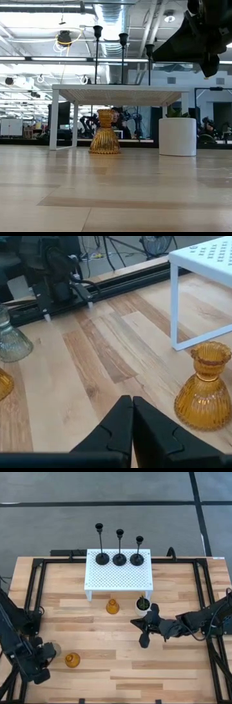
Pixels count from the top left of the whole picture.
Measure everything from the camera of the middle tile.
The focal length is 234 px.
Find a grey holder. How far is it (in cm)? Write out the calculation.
Position in the image: (12, 339)
Endpoints: (1, 305), (18, 360)
Size in the image = √((18 - 1)² + (360 - 305)²) = 58 px
True size ≈ 10.3 cm
Depth = focal length · true size / size in the image = 234 · 10.3 / 58 = 41.6 cm
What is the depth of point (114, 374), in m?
0.362
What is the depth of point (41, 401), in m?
0.343
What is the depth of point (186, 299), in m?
0.513
